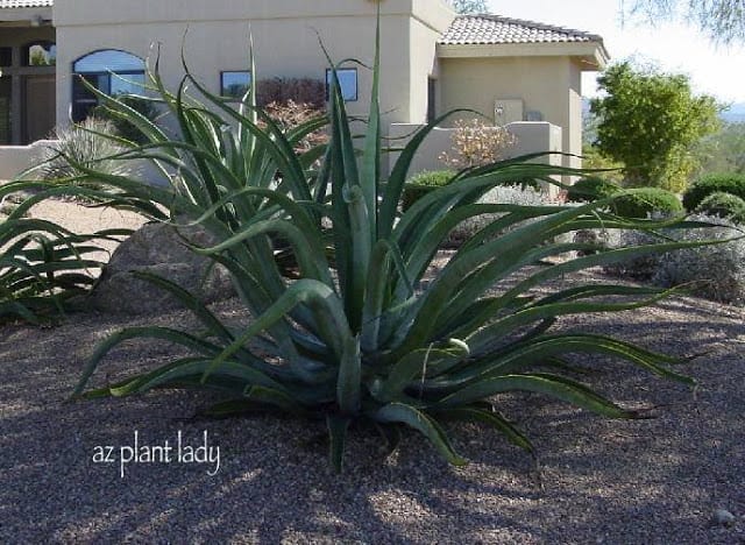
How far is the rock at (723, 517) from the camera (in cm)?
399.4
